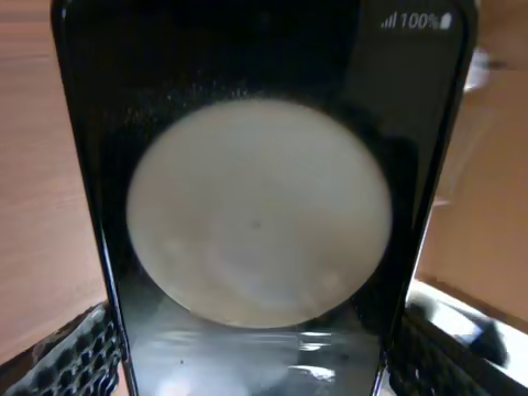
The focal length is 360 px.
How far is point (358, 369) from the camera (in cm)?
9.6
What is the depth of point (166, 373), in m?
0.097
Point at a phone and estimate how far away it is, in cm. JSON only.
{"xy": [356, 62], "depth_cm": 6.3}
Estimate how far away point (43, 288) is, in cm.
18.0
